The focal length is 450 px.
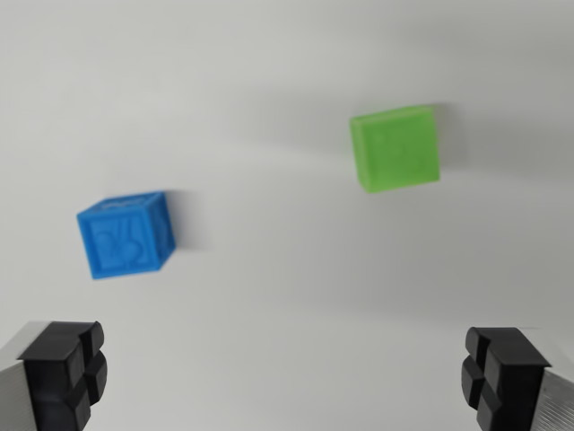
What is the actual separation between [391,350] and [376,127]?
0.217 meters

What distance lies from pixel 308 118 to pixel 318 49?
54 millimetres

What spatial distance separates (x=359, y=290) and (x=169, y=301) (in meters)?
0.173

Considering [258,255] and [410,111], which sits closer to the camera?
[410,111]

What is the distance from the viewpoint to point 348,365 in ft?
1.419

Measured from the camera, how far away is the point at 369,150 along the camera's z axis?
0.332 meters

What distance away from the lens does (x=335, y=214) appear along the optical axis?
39.7 cm

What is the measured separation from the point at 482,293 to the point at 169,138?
1.010ft

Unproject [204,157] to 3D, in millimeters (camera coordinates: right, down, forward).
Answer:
(-76, -50, 386)

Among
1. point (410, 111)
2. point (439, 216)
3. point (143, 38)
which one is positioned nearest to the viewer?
point (410, 111)

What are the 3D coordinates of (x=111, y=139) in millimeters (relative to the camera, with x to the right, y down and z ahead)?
(-153, -65, 383)

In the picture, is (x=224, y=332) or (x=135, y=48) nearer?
(x=135, y=48)

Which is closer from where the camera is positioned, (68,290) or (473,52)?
(473,52)

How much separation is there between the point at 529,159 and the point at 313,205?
0.608 feet

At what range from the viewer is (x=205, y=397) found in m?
0.442

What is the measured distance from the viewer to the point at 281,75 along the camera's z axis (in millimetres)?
370

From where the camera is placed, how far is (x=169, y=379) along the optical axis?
17.21 inches

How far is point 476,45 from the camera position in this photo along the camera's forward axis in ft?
1.193

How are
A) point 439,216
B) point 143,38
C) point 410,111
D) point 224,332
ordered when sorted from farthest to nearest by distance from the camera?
1. point 224,332
2. point 439,216
3. point 143,38
4. point 410,111

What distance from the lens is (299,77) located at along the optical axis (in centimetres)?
37.0

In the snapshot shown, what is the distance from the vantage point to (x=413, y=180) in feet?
1.103

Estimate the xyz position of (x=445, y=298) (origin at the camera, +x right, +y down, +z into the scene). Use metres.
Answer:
(0.138, 0.074, 0.415)

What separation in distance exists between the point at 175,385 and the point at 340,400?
16.0 cm
